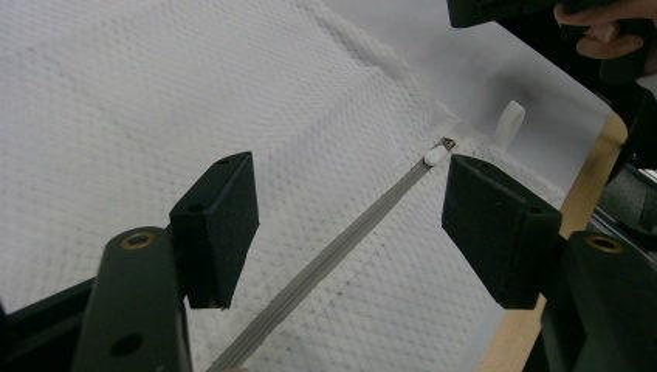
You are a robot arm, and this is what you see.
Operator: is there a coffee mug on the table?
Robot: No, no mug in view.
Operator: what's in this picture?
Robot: A white mesh bag with a grey zipper lies on a light table with a wooden edge, seen between two black gripper jaws, with part of a hand at the upper right.
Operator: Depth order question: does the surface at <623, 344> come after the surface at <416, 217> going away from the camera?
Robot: no
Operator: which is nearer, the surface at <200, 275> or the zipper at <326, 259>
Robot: the surface at <200, 275>
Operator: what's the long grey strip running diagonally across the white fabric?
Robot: It's a zipper.
